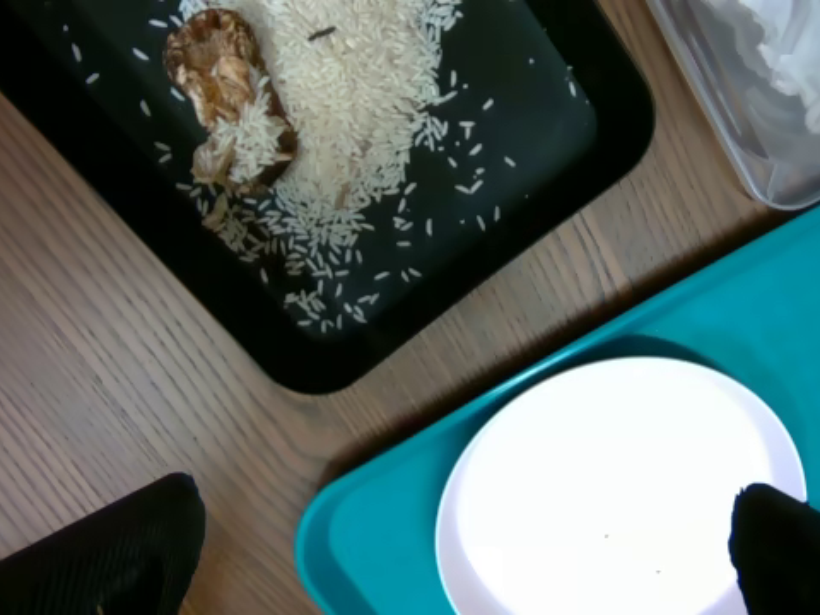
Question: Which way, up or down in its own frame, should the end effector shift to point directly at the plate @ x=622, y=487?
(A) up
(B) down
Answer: (B) down

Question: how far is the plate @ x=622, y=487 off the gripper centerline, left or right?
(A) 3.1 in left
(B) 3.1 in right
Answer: (B) 3.1 in right

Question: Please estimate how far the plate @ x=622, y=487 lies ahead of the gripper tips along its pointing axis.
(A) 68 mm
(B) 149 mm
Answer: (B) 149 mm

